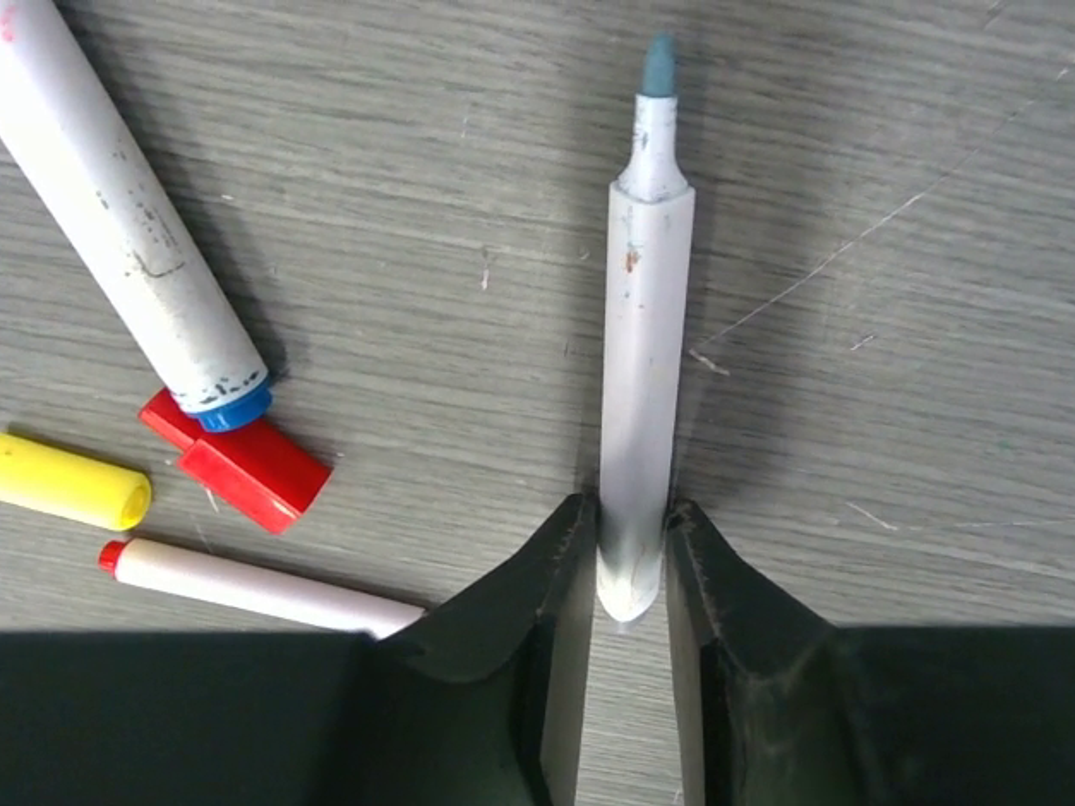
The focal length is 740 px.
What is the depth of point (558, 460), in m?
0.144
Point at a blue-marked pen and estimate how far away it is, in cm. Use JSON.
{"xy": [110, 208], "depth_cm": 10.8}
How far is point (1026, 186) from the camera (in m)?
0.107
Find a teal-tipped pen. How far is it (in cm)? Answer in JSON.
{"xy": [643, 343], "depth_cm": 11.8}
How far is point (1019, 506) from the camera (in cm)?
14.1
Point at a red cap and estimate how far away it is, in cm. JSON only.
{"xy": [249, 462], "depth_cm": 13.7}
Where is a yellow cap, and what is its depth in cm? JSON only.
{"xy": [57, 482], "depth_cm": 14.8}
